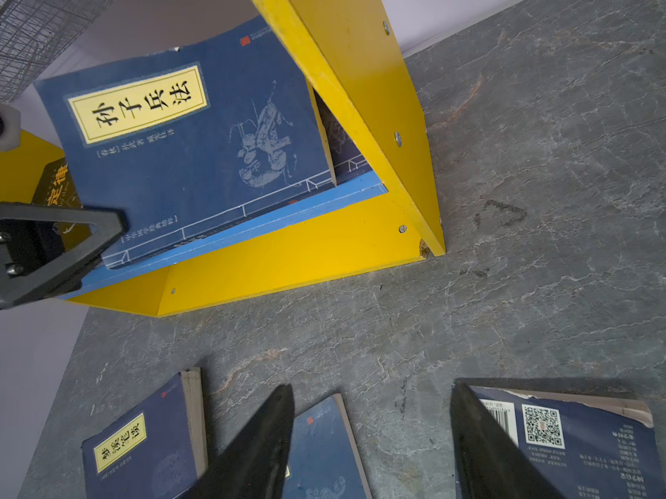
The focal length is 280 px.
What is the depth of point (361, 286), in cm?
33.6
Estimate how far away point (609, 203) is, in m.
0.253
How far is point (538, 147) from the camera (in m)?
0.300
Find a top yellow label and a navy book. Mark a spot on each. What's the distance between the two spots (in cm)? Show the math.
Top yellow label: pixel (115, 111), depth ≈ 20.2 cm
Navy book: pixel (190, 129), depth ≈ 20.4 cm
Difference across the image ≈ 5.4 cm
Depth difference = 20.4 - 20.2 = 0.2 cm
Straight-line distance = sqrt(difference across the image^2 + depth difference^2) = sqrt(5.4^2 + 0.2^2) = 5.4 cm
